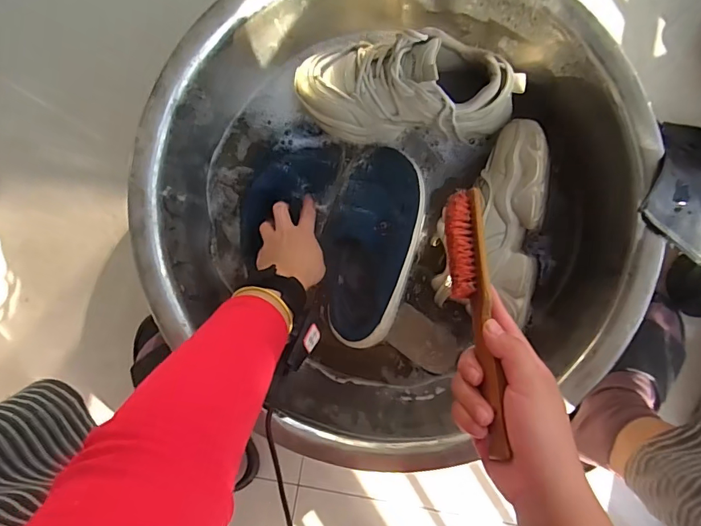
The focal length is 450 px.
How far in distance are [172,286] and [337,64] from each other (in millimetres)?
319

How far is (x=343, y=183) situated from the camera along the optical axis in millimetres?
585

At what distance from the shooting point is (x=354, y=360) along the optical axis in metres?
0.601

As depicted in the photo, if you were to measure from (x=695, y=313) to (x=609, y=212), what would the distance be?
0.237 meters

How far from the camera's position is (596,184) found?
1.731ft

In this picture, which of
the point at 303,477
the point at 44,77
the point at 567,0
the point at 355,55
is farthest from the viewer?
the point at 44,77

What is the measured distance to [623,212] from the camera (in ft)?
1.571

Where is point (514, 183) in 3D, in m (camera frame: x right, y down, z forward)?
(0.192, -0.093, 0.511)

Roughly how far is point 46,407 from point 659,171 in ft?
2.095

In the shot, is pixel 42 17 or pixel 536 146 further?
pixel 42 17

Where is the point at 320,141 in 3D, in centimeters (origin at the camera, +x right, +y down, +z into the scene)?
(-3.7, -16.2, 60.1)

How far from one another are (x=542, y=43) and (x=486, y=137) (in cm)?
12.7

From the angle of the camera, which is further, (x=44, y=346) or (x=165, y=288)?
(x=44, y=346)

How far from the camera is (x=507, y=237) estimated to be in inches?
20.68

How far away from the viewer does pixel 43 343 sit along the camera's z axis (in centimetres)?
71.1

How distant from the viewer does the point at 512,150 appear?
0.524 metres

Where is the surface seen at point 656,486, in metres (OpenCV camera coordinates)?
(0.294, 0.214, 0.414)

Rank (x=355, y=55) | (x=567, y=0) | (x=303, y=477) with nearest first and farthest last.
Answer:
(x=567, y=0) < (x=355, y=55) < (x=303, y=477)

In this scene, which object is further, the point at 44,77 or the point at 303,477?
the point at 44,77

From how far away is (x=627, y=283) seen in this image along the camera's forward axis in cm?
46.4

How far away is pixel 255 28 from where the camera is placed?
51.9cm

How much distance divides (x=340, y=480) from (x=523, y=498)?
0.414m

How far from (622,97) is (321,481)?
626mm
